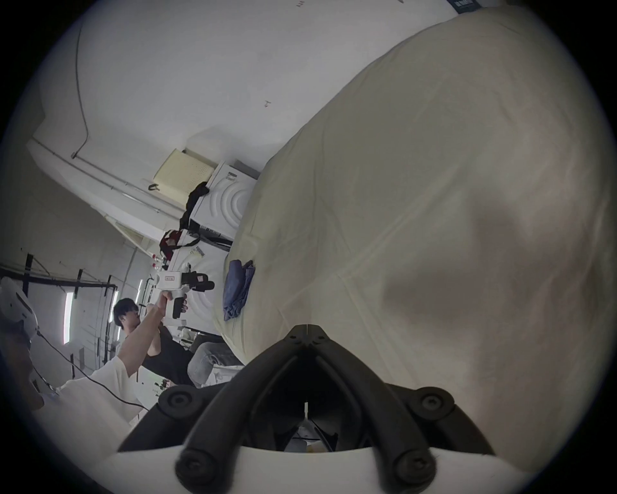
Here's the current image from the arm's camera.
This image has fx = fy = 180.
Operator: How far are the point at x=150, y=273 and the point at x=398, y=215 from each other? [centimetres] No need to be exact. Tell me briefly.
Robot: Somewhere around 386 centimeters.
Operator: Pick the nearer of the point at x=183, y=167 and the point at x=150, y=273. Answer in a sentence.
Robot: The closer one is the point at x=183, y=167.
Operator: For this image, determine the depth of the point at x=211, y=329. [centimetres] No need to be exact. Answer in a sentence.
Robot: I'd estimate 96 centimeters.
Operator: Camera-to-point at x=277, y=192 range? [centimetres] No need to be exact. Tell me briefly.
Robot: Around 63 centimeters.
